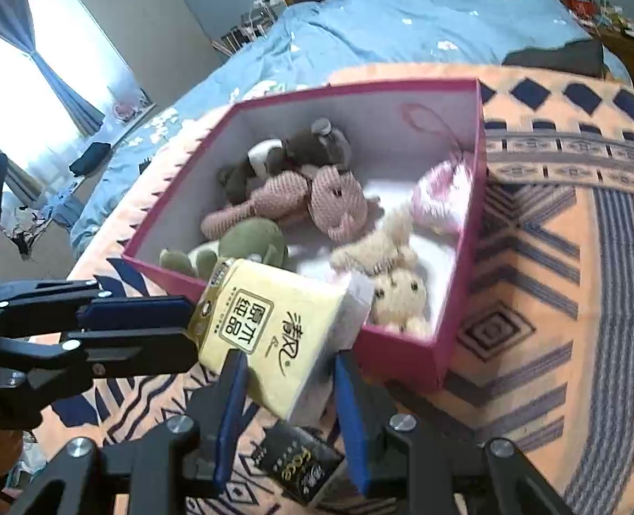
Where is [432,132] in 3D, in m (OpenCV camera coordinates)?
(0.119, -0.127, 0.314)

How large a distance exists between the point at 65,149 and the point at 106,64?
0.713 m

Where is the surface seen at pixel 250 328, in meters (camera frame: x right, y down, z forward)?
(-0.025, 0.027, 0.125)

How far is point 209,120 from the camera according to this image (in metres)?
0.689

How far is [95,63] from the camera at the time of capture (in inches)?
71.76

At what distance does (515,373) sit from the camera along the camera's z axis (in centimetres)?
20.7

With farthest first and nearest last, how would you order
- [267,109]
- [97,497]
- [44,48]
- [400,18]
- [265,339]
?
1. [44,48]
2. [400,18]
3. [267,109]
4. [265,339]
5. [97,497]

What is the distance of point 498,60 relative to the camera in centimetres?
68.0

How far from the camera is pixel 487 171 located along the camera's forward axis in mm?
318

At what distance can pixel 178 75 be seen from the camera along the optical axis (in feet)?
7.436

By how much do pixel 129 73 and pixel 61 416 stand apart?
2461 mm

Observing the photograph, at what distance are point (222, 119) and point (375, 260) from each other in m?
0.259

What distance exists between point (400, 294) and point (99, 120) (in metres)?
2.674

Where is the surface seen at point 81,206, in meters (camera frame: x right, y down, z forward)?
(-1.501, -0.354, 1.786)

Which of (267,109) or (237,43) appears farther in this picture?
(237,43)

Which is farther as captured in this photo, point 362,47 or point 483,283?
point 362,47

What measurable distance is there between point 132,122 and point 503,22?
7.922 feet

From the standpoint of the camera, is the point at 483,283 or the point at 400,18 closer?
the point at 483,283

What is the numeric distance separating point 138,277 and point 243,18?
2452 mm

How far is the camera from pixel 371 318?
0.243 metres

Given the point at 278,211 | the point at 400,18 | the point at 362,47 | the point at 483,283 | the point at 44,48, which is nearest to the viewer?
the point at 483,283

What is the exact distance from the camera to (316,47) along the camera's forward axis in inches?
39.77

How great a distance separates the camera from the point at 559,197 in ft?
0.876
